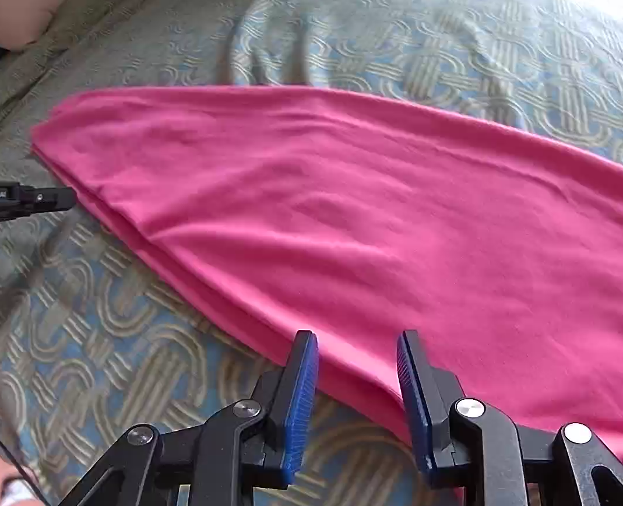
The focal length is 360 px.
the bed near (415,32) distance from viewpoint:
12 inches.
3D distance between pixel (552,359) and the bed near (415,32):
13 inches.
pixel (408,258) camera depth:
7 inches.
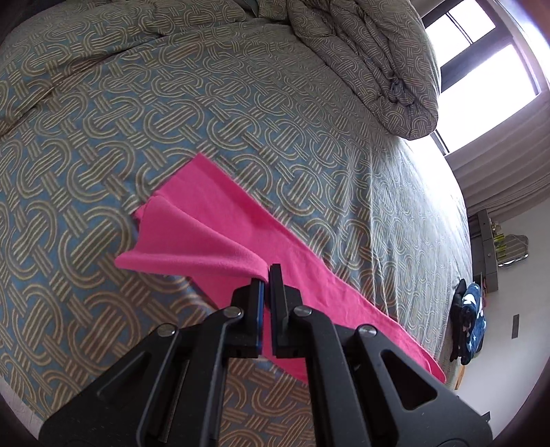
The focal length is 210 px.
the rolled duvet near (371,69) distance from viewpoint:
19 inches.
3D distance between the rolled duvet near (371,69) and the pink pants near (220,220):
26 inches.
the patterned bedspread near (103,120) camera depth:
7 inches.
